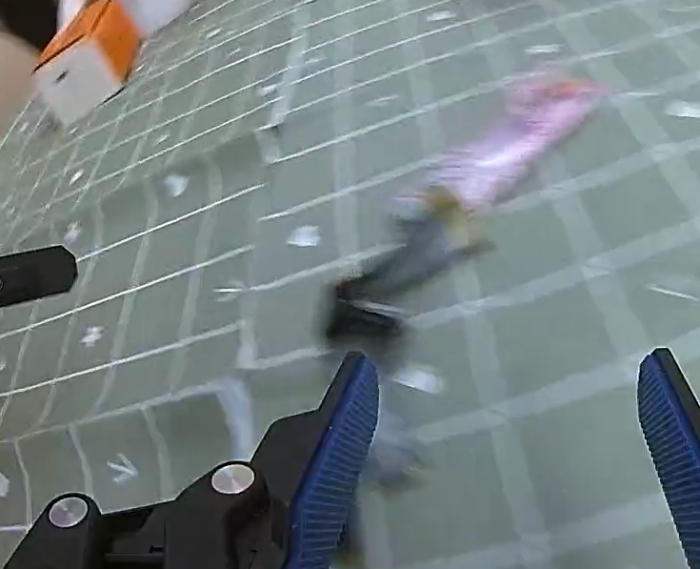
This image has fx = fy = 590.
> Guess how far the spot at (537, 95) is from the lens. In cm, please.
It's about 28.9 cm away.
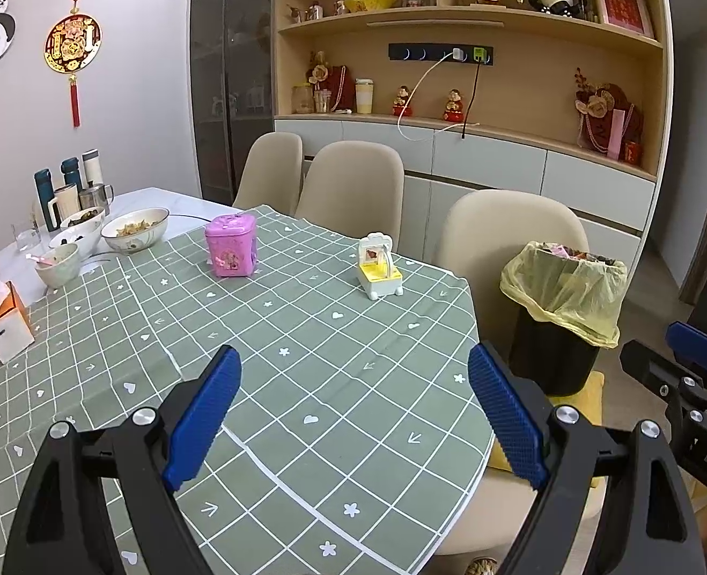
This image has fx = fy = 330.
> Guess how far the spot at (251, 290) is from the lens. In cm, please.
It's about 51.7 cm away.
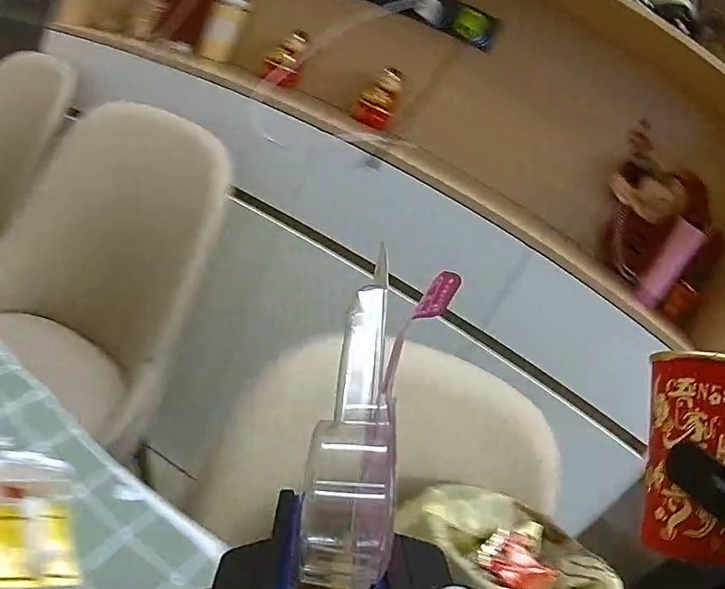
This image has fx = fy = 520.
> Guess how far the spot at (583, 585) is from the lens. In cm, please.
It's about 39.4 cm away.
